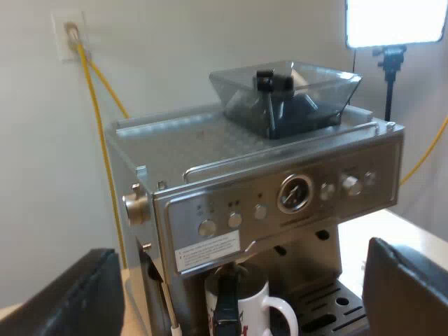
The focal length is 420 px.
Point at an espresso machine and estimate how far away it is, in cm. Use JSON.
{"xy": [221, 185], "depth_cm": 40.6}
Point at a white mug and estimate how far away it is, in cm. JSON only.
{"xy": [254, 306], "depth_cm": 50.9}
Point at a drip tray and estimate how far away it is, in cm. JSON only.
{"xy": [329, 309], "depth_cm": 61.0}
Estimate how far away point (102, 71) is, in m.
1.10
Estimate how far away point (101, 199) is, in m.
1.23
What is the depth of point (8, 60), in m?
1.00
